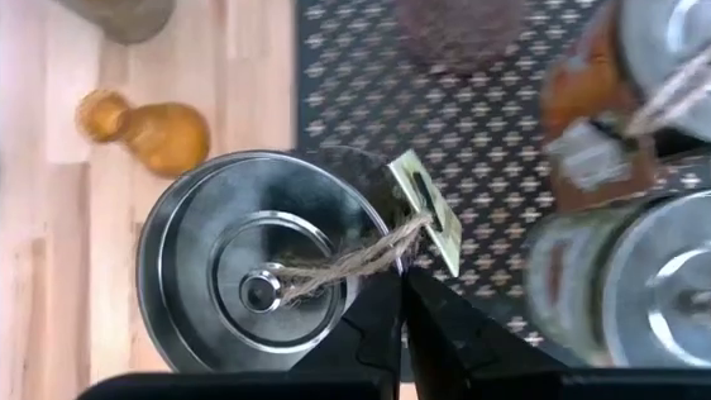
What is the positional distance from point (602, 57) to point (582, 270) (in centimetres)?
7.4

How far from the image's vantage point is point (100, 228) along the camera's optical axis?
382 mm

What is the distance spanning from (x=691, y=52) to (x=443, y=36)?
0.386 ft

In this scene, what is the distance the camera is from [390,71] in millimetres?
220

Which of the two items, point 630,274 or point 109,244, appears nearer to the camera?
point 630,274

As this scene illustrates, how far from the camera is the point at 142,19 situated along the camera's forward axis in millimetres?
360

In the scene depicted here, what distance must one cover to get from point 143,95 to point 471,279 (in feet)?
1.110

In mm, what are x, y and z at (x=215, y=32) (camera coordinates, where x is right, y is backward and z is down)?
(-127, -381, -153)

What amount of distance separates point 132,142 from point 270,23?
159mm

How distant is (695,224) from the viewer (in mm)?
122

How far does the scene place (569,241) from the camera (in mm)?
160

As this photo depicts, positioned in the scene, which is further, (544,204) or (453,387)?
(544,204)

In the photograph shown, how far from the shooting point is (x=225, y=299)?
12.8 cm

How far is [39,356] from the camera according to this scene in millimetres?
381

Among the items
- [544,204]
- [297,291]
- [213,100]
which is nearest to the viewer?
[297,291]

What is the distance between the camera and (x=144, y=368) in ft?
1.204

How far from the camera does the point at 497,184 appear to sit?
212 millimetres

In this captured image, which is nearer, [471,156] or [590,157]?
[590,157]

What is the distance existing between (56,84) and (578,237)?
45.7cm

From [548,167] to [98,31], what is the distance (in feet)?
1.355

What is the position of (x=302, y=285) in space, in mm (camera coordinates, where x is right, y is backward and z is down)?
(-15, -117, 24)

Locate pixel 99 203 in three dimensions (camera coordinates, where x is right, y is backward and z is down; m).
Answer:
(-0.236, -0.384, 0.003)

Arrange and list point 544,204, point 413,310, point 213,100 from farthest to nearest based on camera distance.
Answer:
1. point 213,100
2. point 544,204
3. point 413,310
